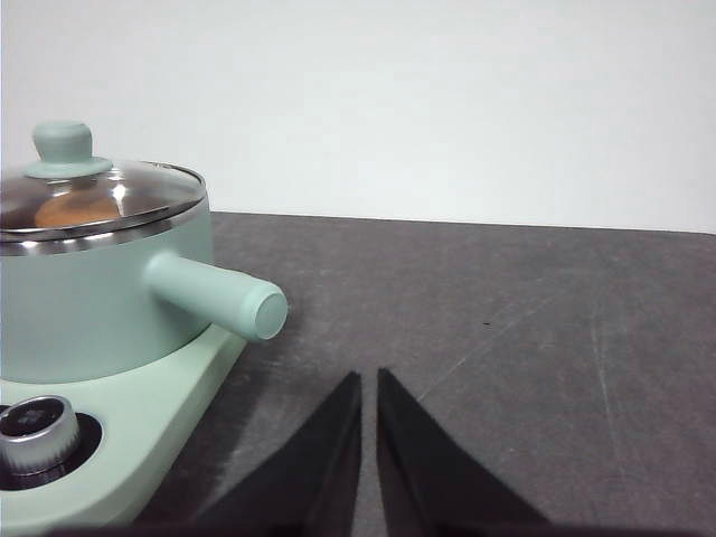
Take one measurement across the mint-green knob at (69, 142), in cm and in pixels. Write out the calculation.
Real size ~ 3.4 cm
Edges: (69, 121), (69, 178)
Size in pixels = 178 - 121 = 57 px
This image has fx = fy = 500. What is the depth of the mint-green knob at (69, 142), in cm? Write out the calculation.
Distance = focal length * real size / size in pixels = 500 * 3.4 / 57 = 29.8 cm
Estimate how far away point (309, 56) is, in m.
0.66
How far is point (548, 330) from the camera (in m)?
0.46
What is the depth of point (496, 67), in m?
0.65
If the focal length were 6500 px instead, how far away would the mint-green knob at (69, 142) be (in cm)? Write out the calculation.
Distance = focal length * real size / size in pixels = 6500 * 3.4 / 57 = 387.7 cm
